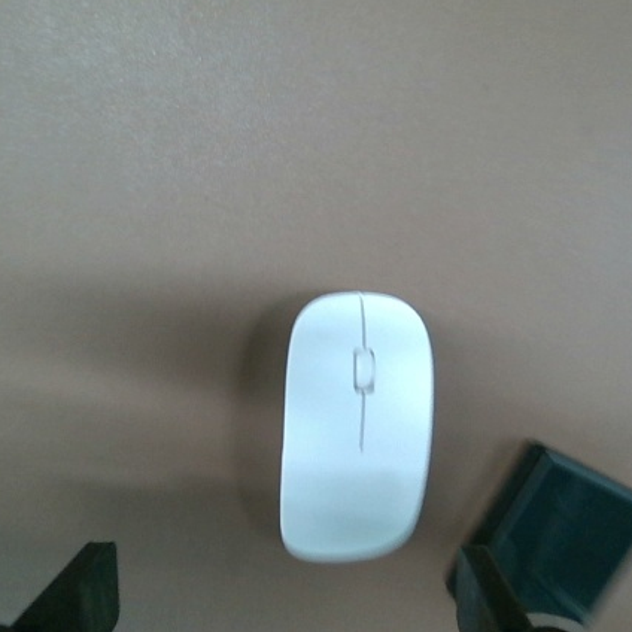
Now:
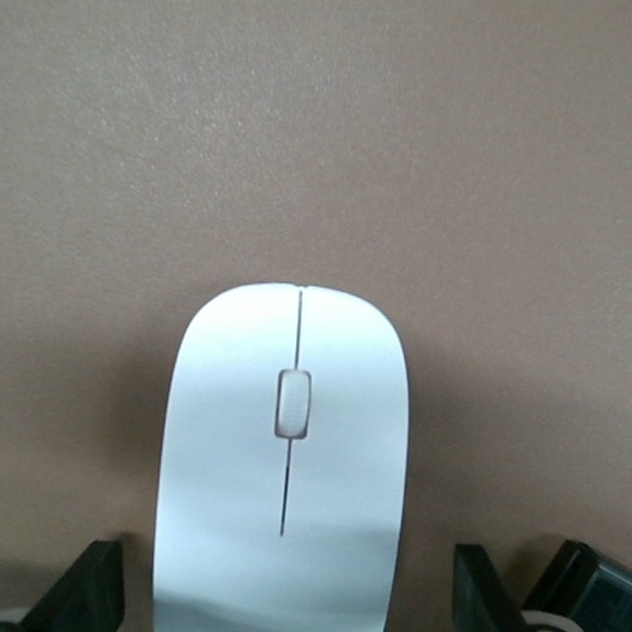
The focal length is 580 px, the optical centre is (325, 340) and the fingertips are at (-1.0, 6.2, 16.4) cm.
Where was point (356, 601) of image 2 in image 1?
[404, 490]
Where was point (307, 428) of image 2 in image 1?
[374, 385]
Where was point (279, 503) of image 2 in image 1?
[358, 432]
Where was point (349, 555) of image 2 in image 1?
[400, 462]
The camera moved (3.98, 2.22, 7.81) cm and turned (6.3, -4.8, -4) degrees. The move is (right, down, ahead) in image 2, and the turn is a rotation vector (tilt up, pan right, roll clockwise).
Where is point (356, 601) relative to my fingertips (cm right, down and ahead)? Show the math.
Same point in image 1: (404, 490)
Lens distortion: small
Corrected for the turn = (404, 490) rotated by (-6.3, 4.8, 4) degrees = (444, 570)
Disparity in x = 444 − 356 = 88 px
Pixels from centre = 444 − 325 = 119 px
Depth = (focal length × move right − pixels from centre × move ahead) ÷ disparity = (580 × 3.98 − 119 × 7.81) ÷ 88 = (2308.4 − 929.39) ÷ 88 = 1379.01 ÷ 88 = 15.7 cm
Right of the camera = (x − centre x) × depth ÷ focal length = (356 − 325) × 15.7 ÷ 580 = 0.8 cm
Down from the camera = (y − centre y) × depth ÷ focal length = (601 − 340) × 15.7 ÷ 580 = 7.1 cm
From the fingertips = (right, down, depth) − fingertips = (0.8, 7.1, 15.7) − (-1.0, 6.2, 16.4) = (1.8, 0.9, -0.7) cm
Between the fingers? yes
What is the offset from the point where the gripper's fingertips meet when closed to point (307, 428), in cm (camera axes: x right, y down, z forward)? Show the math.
Same point in image 1: (374, 385)
Lens distortion: small
Corrected for the turn = (374, 385) rotated by (-6.3, 4.8, 4) degrees = (419, 456)
Disparity in x = 419 − 307 = 112 px
Pixels from centre = 419 − 325 = 94 px
Depth = (focal length × move right − pixels from centre × move ahead) ÷ disparity = (580 × 3.98 − 94 × 7.81) ÷ 112 = (2308.4 − 734.14) ÷ 112 = 1574.26 ÷ 112 = 14.1 cm
Right of the camera = (x − centre x) × depth ÷ focal length = (307 − 325) × 14.1 ÷ 580 = -0.4 cm
Down from the camera = (y − centre y) × depth ÷ focal length = (428 − 340) × 14.1 ÷ 580 = 2.1 cm
From the fingertips = (right, down, depth) − fingertips = (-0.4, 2.1, 14.1) − (-1.0, 6.2, 16.4) = (0.6, -4.1, -2.3) cm
Between the fingers? no
